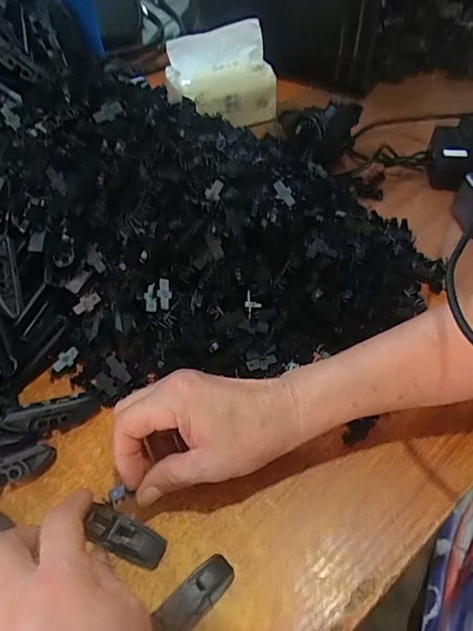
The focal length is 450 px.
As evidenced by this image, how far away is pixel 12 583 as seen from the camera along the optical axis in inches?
9.51

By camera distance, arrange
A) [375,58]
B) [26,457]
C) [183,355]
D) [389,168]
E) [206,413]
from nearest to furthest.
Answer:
[206,413] → [26,457] → [183,355] → [389,168] → [375,58]

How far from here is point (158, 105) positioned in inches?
15.43

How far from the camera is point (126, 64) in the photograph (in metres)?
0.742

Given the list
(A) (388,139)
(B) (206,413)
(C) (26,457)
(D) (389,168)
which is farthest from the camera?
(A) (388,139)

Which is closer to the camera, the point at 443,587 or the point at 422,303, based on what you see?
the point at 443,587

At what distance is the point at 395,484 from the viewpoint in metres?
0.334

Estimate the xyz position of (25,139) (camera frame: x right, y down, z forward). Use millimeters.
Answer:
(-192, -160, 408)

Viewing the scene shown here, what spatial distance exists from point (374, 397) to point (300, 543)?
115 mm

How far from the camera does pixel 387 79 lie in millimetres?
743

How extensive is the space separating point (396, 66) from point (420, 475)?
0.664m

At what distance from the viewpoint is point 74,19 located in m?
0.536

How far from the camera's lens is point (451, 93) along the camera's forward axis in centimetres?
77.2

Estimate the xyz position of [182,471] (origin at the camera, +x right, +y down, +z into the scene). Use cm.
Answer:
(-3.5, 10.0, 28.9)

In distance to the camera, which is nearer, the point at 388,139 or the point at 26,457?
the point at 26,457

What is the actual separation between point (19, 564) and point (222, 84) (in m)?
0.574

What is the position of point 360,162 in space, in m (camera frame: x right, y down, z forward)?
(0.160, -0.198, 0.581)

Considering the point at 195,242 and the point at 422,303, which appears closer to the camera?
the point at 195,242

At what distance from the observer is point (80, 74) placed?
0.476 metres

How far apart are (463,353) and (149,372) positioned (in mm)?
243

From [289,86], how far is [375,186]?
11.85 inches

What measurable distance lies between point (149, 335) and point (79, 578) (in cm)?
20.0

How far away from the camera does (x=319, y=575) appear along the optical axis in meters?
0.298
